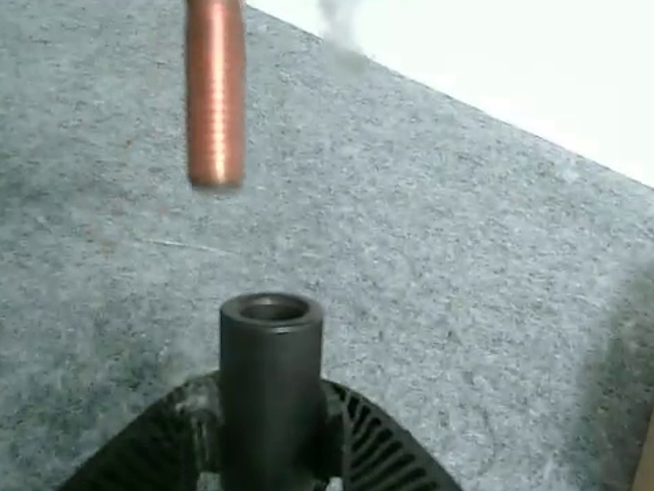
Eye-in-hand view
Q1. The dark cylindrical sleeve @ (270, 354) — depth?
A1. The dark cylindrical sleeve @ (270, 354) sits about 0.096 m away.

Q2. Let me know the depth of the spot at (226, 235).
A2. 0.294 m from the camera.

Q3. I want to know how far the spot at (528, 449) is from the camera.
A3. Roughly 0.244 m.

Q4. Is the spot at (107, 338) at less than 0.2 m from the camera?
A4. No.

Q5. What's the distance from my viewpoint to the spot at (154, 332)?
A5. Around 0.244 m.

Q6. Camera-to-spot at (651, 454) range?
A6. 0.242 m or so.

